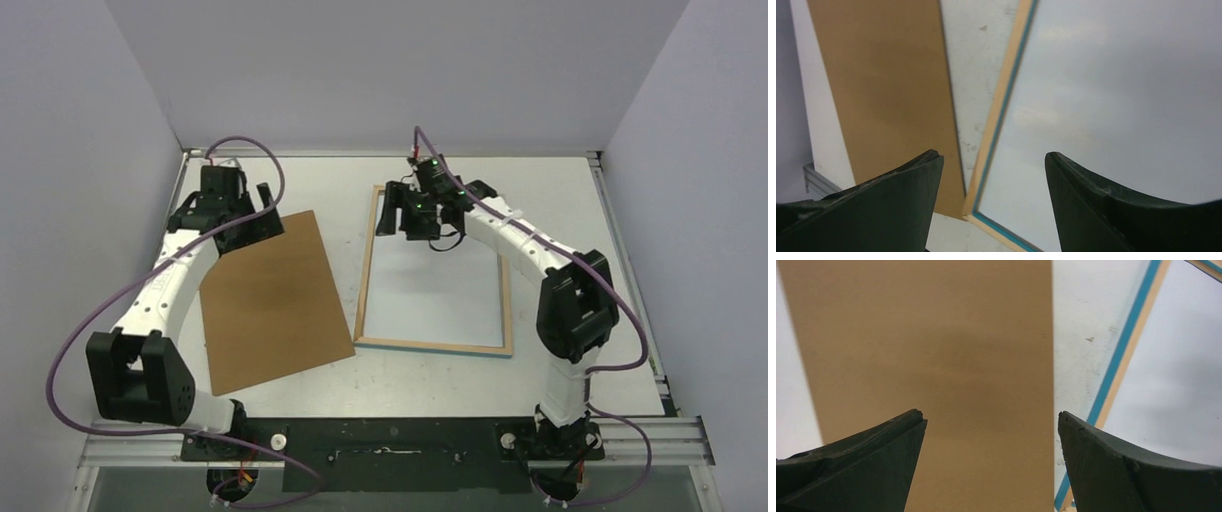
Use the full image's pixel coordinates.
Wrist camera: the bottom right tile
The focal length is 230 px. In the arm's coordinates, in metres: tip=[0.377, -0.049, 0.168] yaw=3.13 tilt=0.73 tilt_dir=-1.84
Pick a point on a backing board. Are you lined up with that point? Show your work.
Backing board: pixel (934, 338)
Spot straight below the gripper: (968, 380)
Gap right in the picture: about -0.042 m
Gap up in the picture: about 0.054 m
Picture right, in the arm's axes = (cos(yaw), sin(yaw)) = (cos(3.13), sin(3.13)) = (-1.000, 0.012)
Picture up, in the arm's axes = (-sin(yaw), cos(yaw)) = (-0.012, -1.000)
Move = gap right * picture right + gap up * picture up = -0.042 * (-1.000, 0.012) + 0.054 * (-0.012, -1.000) = (0.041, -0.055) m
Target = tip + move = (0.377, -0.049) + (0.041, -0.055) = (0.418, -0.104) m
Distance to move = sqrt(0.041^2 + (-0.055)^2) = 0.069 m
Lined up (within 0.02 m)? 0.069 >= 0.02, so no
